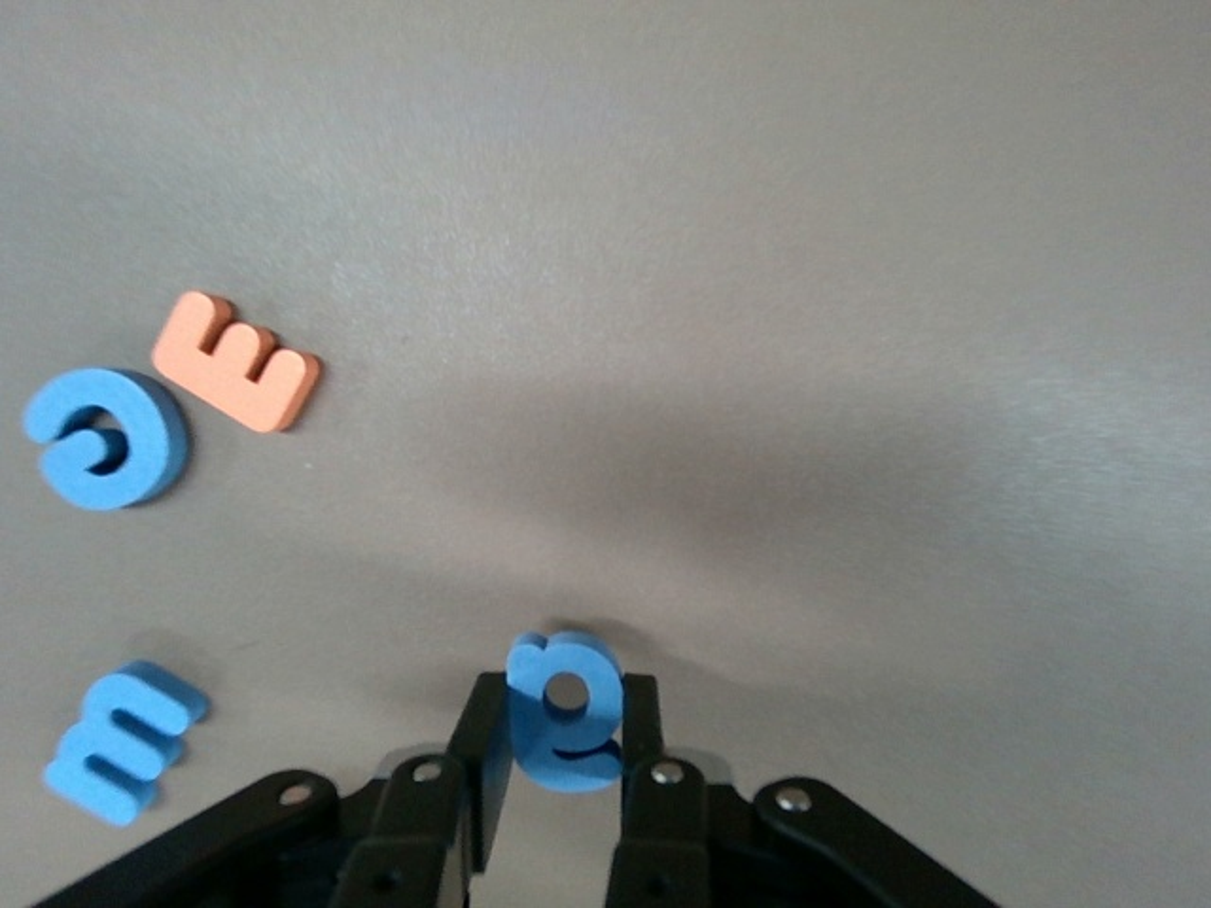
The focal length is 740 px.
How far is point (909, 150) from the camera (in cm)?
15.7
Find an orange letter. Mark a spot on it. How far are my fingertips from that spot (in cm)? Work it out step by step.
Where the fingertips would meet: pixel (565, 739), depth ≈ 16.4 cm
Orange letter: pixel (220, 358), depth ≈ 16.1 cm
Ahead = object depth − fingertip depth = 16.1 − 16.4 = -0.3 cm
Right of the fingertips ≈ -7.6 cm
Down from the fingertips ≈ -8.5 cm
Distance = √(ahead² + right² + down²) = √((-0.3)² + (-7.6)² + (-8.5)²) = 11.4 cm
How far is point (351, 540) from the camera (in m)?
0.173
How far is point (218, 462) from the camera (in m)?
0.171
